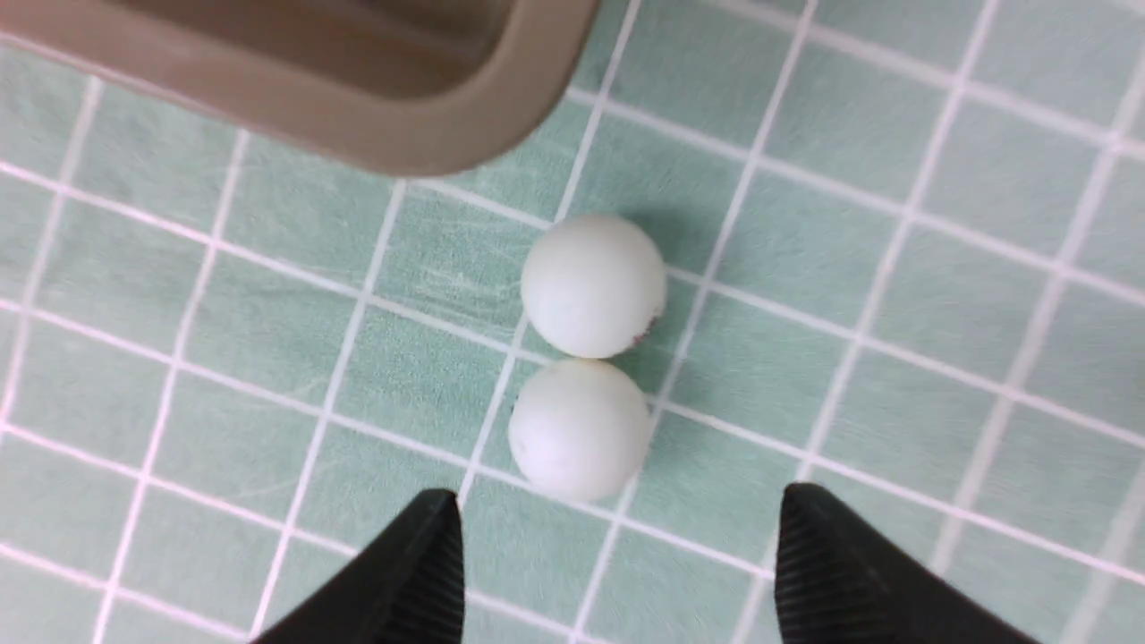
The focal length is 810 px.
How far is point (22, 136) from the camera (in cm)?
25.2
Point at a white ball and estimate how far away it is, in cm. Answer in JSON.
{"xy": [594, 278], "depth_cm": 21.7}
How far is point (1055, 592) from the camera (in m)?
0.26
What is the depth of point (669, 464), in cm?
26.0
